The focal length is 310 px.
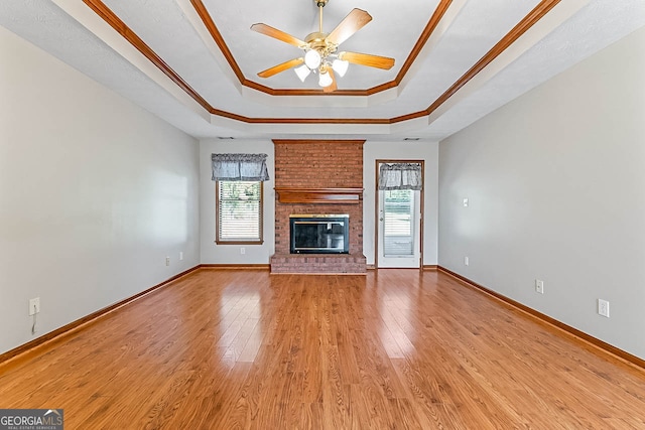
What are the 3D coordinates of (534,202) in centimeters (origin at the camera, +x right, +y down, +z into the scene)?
(220, -13, 325)

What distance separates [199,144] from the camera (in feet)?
19.0

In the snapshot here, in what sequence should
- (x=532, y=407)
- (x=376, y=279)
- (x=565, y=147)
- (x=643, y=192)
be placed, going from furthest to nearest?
(x=376, y=279) > (x=565, y=147) > (x=643, y=192) > (x=532, y=407)

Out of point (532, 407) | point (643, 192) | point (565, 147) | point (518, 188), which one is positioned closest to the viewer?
point (532, 407)

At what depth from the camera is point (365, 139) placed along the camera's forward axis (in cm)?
565

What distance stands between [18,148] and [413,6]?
3231mm

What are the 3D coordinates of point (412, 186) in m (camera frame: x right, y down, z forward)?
(1.68, -0.52, 5.83)

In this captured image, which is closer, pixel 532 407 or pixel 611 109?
pixel 532 407

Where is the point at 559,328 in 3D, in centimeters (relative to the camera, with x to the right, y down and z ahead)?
(217, 104, 287)

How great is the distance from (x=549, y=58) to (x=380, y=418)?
9.91ft

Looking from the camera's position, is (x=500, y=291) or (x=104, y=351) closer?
(x=104, y=351)

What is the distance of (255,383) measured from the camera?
77.9 inches

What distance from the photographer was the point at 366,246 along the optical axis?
589 centimetres

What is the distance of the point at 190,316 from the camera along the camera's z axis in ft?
10.6

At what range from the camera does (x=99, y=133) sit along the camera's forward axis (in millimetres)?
3197

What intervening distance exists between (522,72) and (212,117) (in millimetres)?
3891

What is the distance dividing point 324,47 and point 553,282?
3.00m

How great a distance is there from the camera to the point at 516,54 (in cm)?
261

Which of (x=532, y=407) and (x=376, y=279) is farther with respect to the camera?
(x=376, y=279)

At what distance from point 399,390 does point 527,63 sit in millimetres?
2824

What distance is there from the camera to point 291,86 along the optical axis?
4172 mm

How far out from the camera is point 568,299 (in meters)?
2.81

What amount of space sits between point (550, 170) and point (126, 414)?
384cm
